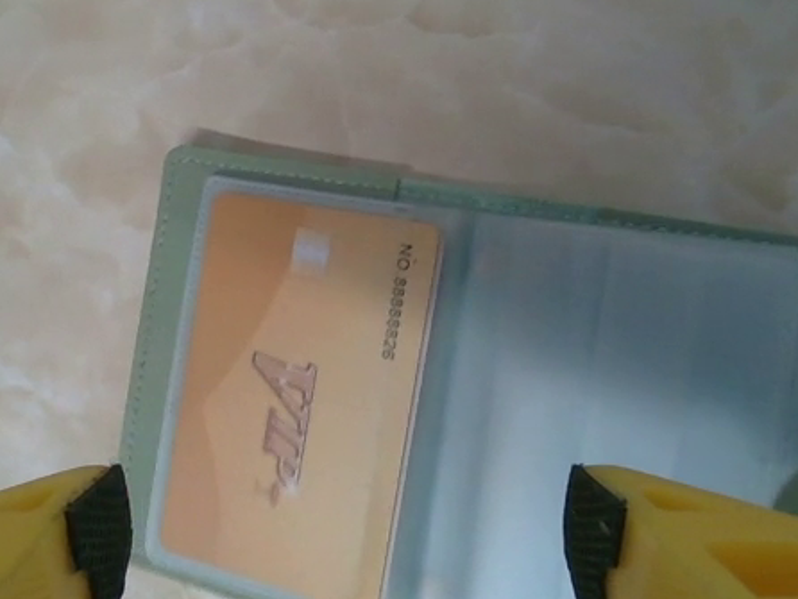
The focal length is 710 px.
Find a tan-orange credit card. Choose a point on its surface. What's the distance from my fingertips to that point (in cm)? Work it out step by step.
Where the fingertips would meet: at (348, 500), depth ≈ 9.3 cm
Tan-orange credit card: at (314, 294), depth ≈ 15.7 cm
Forward = object depth − fingertip depth = 15.7 − 9.3 = 6.4 cm
Right of the fingertips ≈ -0.7 cm
Down from the fingertips ≈ -2.2 cm
Total distance = √(forward² + right² + down²) = √(6.4² + (-0.7)² + (-2.2)²) = 6.8 cm
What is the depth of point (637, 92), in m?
0.146
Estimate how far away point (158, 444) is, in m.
0.178
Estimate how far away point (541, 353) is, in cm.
14.2
